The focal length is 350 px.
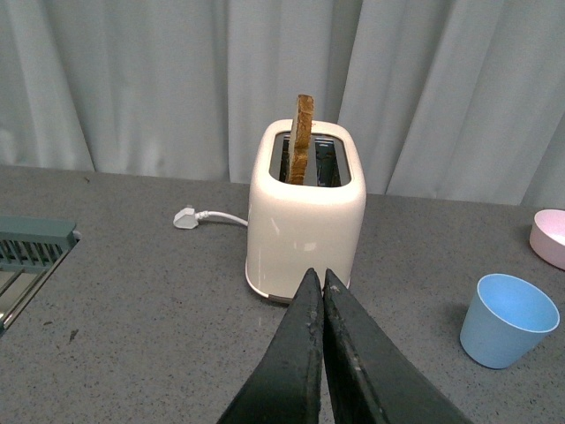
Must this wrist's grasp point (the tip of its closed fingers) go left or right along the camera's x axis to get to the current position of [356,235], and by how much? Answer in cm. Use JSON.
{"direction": "right", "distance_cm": 7.2}

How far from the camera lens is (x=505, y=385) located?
373 millimetres

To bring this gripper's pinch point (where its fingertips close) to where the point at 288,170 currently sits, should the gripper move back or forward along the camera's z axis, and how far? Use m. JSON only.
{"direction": "forward", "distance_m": 0.286}

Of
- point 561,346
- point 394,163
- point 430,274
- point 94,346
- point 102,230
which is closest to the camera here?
point 94,346

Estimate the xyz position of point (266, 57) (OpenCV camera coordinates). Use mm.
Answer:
(-25, -255, 562)

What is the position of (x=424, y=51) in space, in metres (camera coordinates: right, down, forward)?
(0.221, -0.257, 0.543)

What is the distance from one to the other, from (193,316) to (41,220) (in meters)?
0.322

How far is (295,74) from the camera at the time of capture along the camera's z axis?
0.571 meters

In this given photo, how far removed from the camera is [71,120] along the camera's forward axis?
0.637m

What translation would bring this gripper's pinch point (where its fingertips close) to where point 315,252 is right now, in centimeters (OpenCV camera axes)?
(2.6, 2.0, 28.5)

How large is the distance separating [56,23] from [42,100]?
135mm

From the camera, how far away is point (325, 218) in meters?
0.362

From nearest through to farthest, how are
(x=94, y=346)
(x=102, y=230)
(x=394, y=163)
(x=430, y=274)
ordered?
(x=94, y=346), (x=430, y=274), (x=102, y=230), (x=394, y=163)

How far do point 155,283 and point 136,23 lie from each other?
0.409 meters

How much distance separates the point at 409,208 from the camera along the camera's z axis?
65.3cm

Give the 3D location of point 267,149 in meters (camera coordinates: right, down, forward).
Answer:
(-0.019, -0.083, 0.436)

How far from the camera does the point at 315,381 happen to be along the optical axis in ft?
0.204

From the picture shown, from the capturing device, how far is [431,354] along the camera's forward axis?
0.400 metres

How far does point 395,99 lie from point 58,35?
559 mm

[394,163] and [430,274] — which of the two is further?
[394,163]

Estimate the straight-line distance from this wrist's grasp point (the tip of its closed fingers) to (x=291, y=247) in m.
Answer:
0.282

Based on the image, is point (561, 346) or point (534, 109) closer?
point (561, 346)

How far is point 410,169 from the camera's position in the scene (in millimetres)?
645

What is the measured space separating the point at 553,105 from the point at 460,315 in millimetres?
393

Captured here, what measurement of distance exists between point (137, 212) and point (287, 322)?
574mm

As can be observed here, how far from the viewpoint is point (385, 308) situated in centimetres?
45.2

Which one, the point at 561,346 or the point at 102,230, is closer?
the point at 561,346
